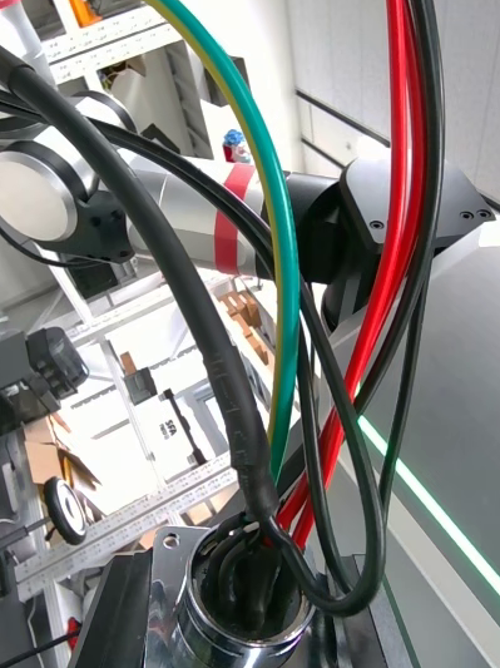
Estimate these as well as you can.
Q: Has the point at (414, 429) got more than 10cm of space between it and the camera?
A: Yes.
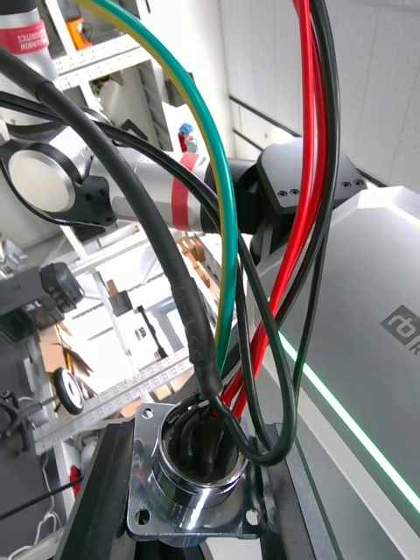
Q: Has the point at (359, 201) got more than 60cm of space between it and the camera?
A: No.
